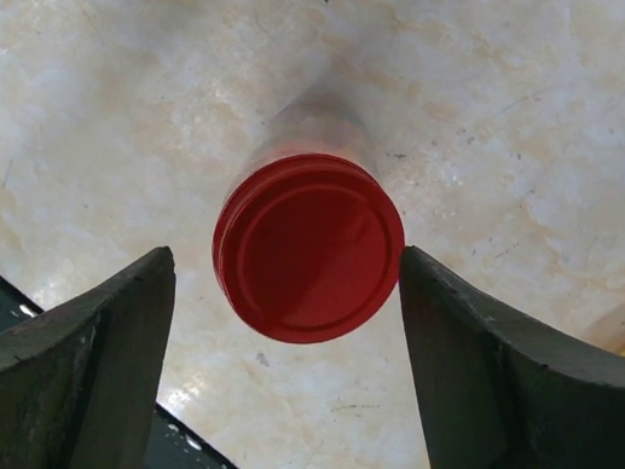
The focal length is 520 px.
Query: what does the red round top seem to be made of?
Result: plastic, by the look of it
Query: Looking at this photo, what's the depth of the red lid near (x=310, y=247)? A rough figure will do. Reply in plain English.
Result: In camera coordinates, the red lid near (x=310, y=247) has a depth of 7 inches.
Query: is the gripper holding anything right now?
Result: doesn't look like it, the fingers are open
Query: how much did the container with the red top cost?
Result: can't tell from the photo
